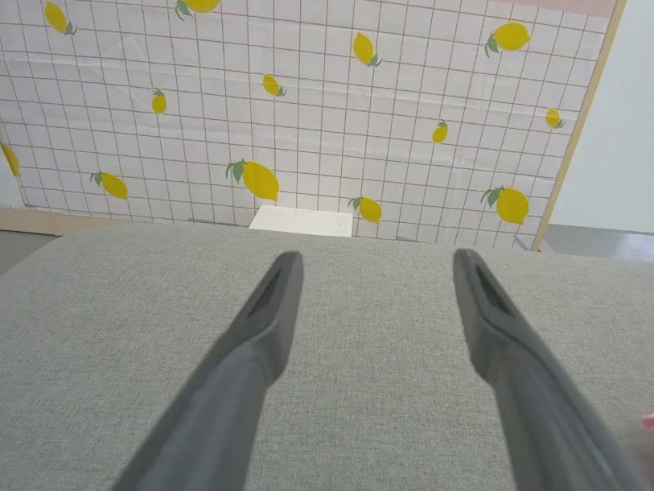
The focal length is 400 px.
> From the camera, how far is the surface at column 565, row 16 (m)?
Somewhere near 0.694 meters.
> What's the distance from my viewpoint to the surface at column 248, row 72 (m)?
0.796 meters or so.
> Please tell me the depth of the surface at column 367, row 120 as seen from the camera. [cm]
Its depth is about 82.6 centimeters.
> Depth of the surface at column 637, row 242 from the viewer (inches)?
About 43.9 inches from the camera.
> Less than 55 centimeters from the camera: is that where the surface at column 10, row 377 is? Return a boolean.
true
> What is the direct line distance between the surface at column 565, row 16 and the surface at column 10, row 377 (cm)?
Looks like 93.8 centimeters.
